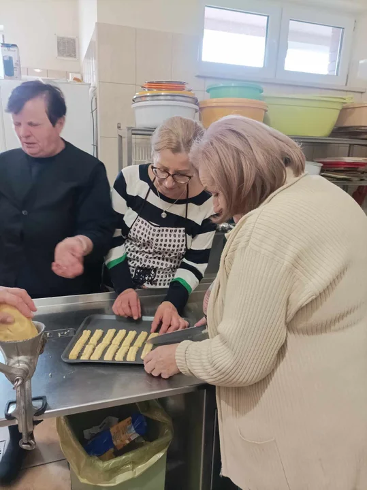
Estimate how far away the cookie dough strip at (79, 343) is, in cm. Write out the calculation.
Endpoints: (88, 330), (70, 359)
Physical span ≈ 8.7 cm
Span in pixels = √((88 - 70)² + (359 - 330)²) = 34 px
Focal length ≈ 370 px
Distance from the camera = focal length × physical span / span in pixels = 370 × 8.7 / 34 = 94.7 cm
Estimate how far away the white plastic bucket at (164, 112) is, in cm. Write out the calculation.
Endpoints: (134, 115), (198, 113)
Physical span ≈ 31.6 cm
Span in pixels = √((198 - 134)² + (115 - 113)²) = 64 px
Distance from the camera = focal length × physical span / span in pixels = 370 × 31.6 / 64 = 182.7 cm
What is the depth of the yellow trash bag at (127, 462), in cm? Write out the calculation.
Endpoints: (57, 436), (172, 436)
Physical span ≈ 32.2 cm
Span in pixels = 172 - 57 = 115 px
Distance from the camera = focal length × physical span / span in pixels = 370 × 32.2 / 115 = 103.6 cm
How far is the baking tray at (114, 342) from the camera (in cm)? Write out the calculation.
Endpoints: (66, 346), (152, 348)
Physical span ≈ 24.8 cm
Span in pixels = √((152 - 66)² + (348 - 346)²) = 86 px
Distance from the camera = focal length × physical span / span in pixels = 370 × 24.8 / 86 = 106.7 cm
